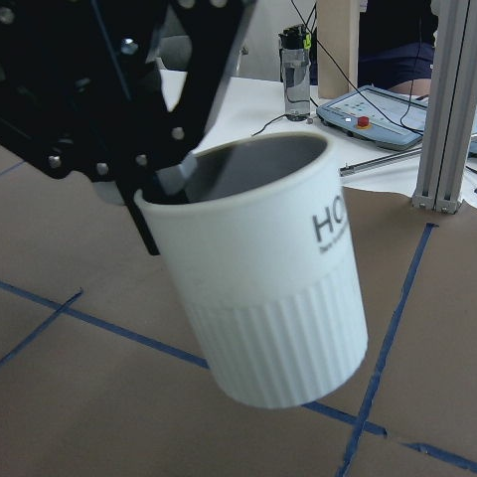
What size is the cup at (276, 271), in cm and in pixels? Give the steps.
Physical size ~ 14.4 cm
Opposite edges: (221, 146), (330, 391)
Apparent size = sqrt((330 - 221)**2 + (391 - 146)**2) = 268 px
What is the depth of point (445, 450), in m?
0.42
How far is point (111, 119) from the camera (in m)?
0.19
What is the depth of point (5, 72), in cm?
17.1
